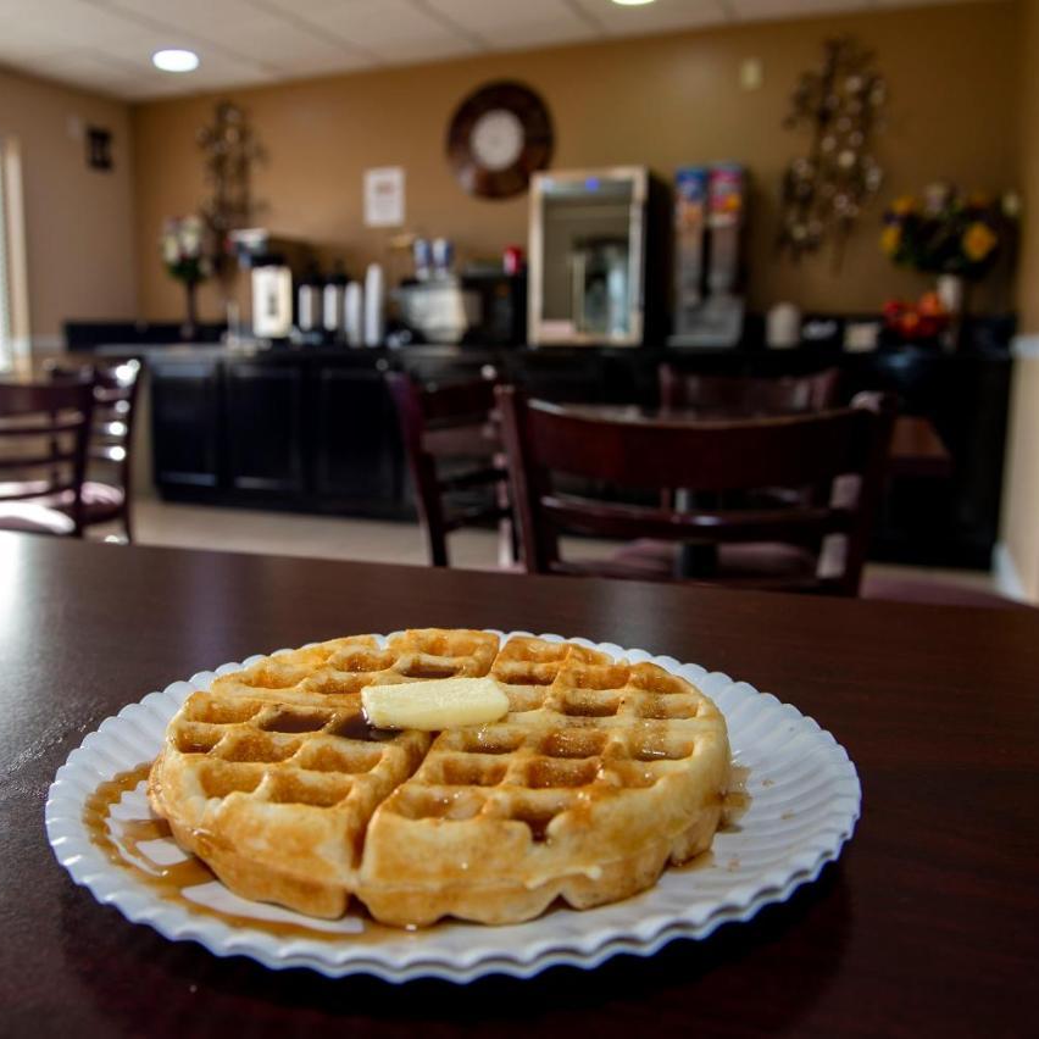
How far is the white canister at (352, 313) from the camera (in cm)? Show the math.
Opposite edges: (353, 280), (352, 346)
Real span ≈ 39.2 cm
Span in pixels = √((353 − 352)² + (346 − 280)²) = 66 px
Focal length ≈ 1020 px
Depth = focal length × real span / span in pixels = 1020 × 39.2 / 66 = 605.8 cm
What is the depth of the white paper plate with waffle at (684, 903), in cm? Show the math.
Opposite edges: (44, 832), (861, 796)
Real span ≈ 29.1 cm
Span in pixels = √((861 − 44)² + (832 − 796)²) = 818 px
Depth = focal length × real span / span in pixels = 1020 × 29.1 / 818 = 36.3 cm
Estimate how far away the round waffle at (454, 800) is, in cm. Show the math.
Opposite edges: (148, 775), (732, 775)
Real span ≈ 24.1 cm
Span in pixels = 732 − 148 = 584 px
Depth = focal length × real span / span in pixels = 1020 × 24.1 / 584 = 42.1 cm
